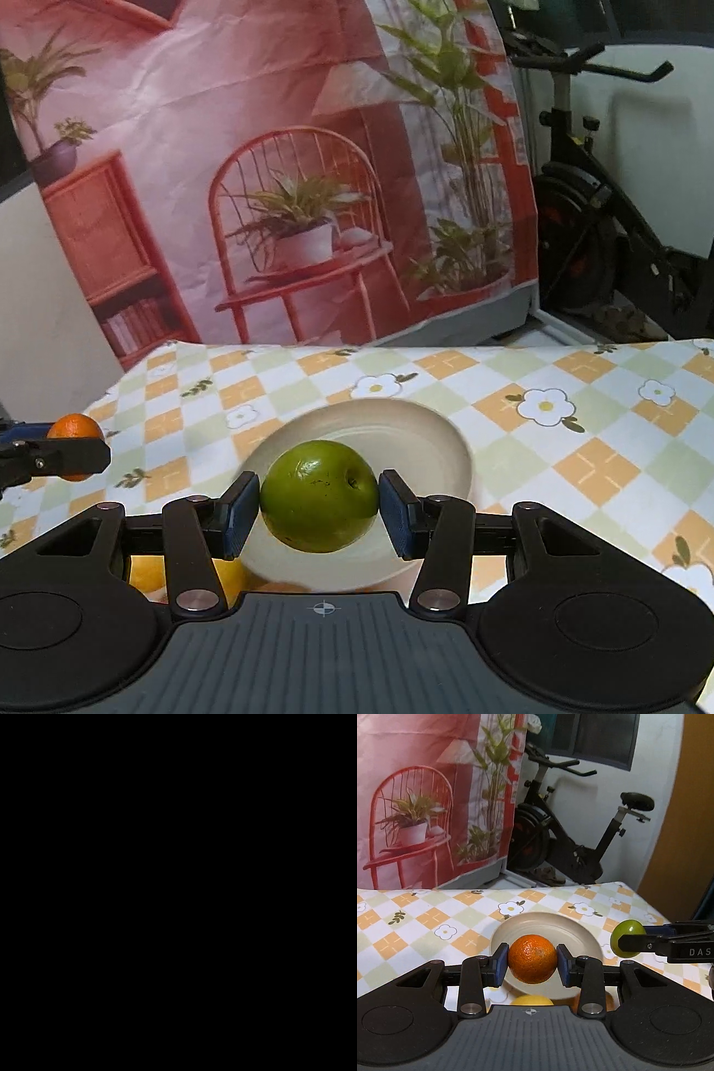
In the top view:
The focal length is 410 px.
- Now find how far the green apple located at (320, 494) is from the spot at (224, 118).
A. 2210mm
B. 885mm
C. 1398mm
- B.
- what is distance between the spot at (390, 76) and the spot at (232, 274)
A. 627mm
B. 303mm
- A.
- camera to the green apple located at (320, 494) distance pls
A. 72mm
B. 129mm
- B.
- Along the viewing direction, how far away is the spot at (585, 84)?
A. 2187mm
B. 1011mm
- B.
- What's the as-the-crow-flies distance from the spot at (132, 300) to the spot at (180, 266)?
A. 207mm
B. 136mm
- B.
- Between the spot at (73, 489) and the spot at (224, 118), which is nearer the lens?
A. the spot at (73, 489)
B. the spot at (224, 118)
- A.
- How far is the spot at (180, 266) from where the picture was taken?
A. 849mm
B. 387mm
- A.
